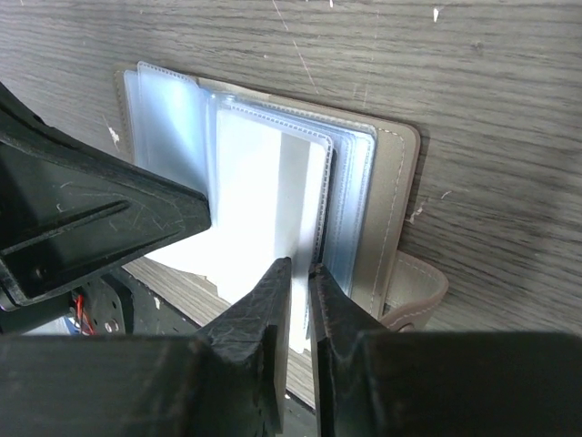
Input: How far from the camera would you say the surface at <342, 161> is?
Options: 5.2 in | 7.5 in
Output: 5.2 in
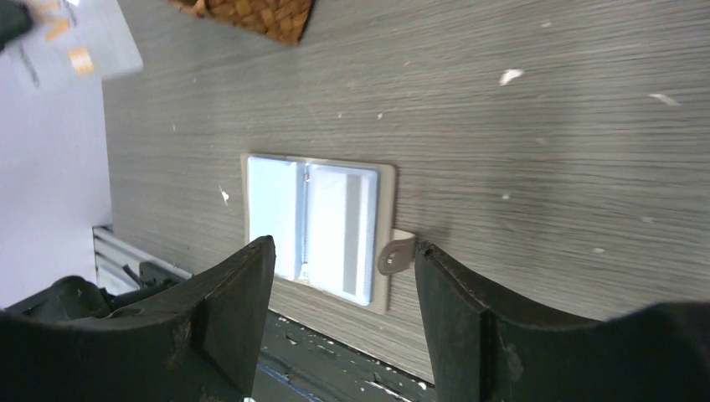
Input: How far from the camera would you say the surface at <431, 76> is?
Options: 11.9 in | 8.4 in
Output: 8.4 in
